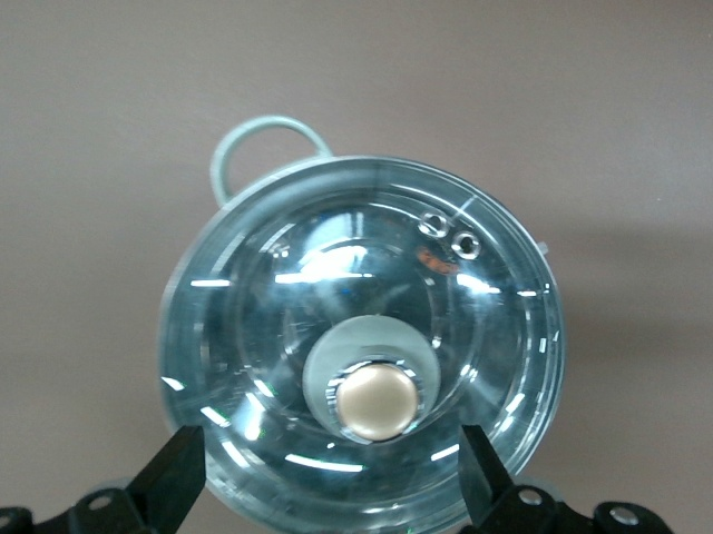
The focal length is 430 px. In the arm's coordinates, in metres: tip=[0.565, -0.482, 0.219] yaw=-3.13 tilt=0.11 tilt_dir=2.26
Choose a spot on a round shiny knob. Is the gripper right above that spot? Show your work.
Round shiny knob: pixel (377, 397)
Going straight down, the gripper lands at: (332, 395)
Offset right in the picture ~ 0.020 m
Offset up in the picture ~ 0.000 m
Picture right, in the arm's axes = (cos(yaw), sin(yaw)) = (cos(-3.13), sin(-3.13)) = (-1.000, -0.012)
Picture up, in the arm's axes = (-sin(yaw), cos(yaw)) = (0.012, -1.000)
Move = offset right * picture right + offset up * picture up = 0.020 * (-1.000, -0.012) + 0.000 * (0.012, -1.000) = (-0.020, 0.000) m
Goal = tip + move = (0.565, -0.482) + (-0.020, 0.000) = (0.545, -0.482) m
Length of the move = sqrt((-0.020)**2 + 0.000**2) = 0.02000 m
Lined up (within 0.02 m)? 0.02000 >= 0.02, so no
